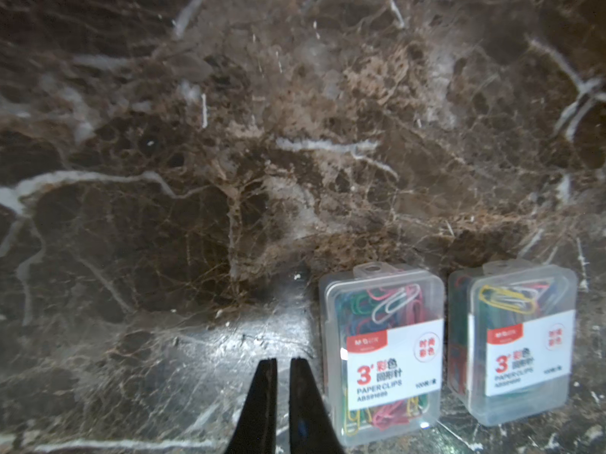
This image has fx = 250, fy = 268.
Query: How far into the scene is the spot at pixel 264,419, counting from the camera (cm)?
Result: The camera is 6.5 centimeters from the spot at pixel 264,419.
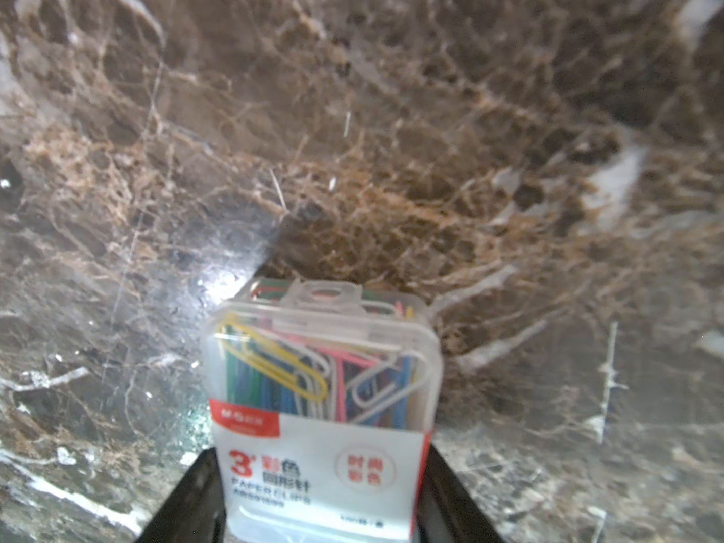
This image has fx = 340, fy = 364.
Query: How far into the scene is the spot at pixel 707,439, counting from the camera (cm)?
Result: The camera is 9.7 centimeters from the spot at pixel 707,439.
